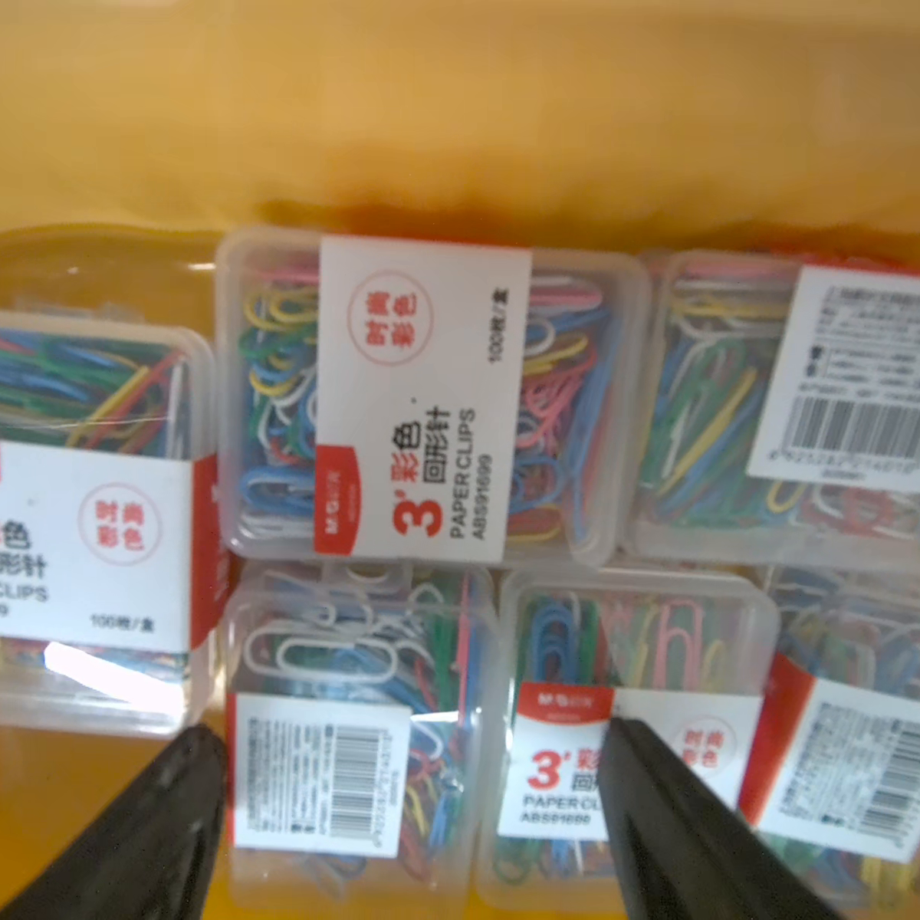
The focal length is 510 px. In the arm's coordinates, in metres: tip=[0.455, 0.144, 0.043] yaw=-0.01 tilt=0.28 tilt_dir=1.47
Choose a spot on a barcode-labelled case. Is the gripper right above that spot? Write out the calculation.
Barcode-labelled case: at (317, 781)
Spot straight below the gripper: (416, 750)
Error right in the picture ≈ -0.018 m
Error up in the picture ≈ -0.005 m
Picture right, in the arm's axes = (cos(yaw), sin(yaw)) = (cos(-0.01), sin(-0.01)) = (1.000, -0.010)
Picture up, in the arm's axes = (-sin(yaw), cos(yaw)) = (0.010, 1.000)
Move = error right × picture right + error up × picture up = -0.018 × (1.000, -0.010) + (-0.005) × (0.010, 1.000) = (-0.018, -0.005) m
Target = tip + move = (0.455, 0.144) + (-0.018, -0.005) = (0.437, 0.139) m
Distance to move = √((-0.018)² + (-0.005)²) = 0.019 m
Lined up (within 0.02 m)? 0.019 < 0.02, so yes
